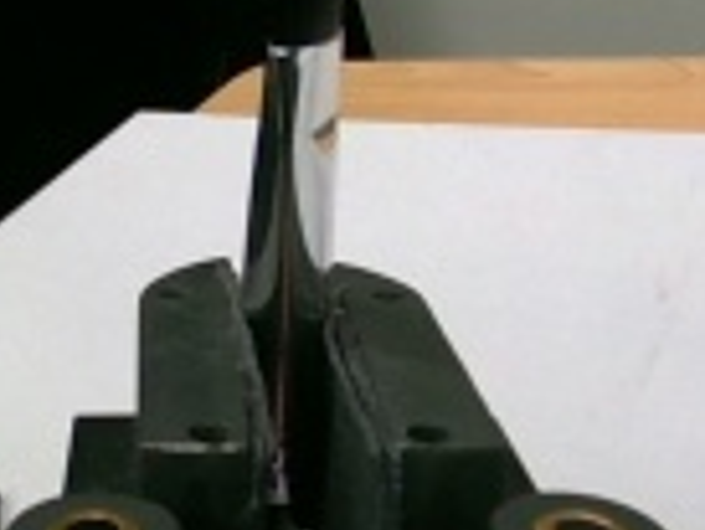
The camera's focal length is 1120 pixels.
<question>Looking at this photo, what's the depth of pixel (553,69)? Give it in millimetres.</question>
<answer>Approximately 577 millimetres</answer>
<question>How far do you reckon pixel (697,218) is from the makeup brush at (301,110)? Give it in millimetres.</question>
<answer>Approximately 337 millimetres</answer>
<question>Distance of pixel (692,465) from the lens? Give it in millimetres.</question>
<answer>Approximately 316 millimetres</answer>
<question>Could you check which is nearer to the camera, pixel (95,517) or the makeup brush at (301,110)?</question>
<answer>Pixel (95,517)</answer>
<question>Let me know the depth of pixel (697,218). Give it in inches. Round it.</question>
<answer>Approximately 16 inches</answer>
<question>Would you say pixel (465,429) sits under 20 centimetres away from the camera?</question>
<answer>Yes</answer>
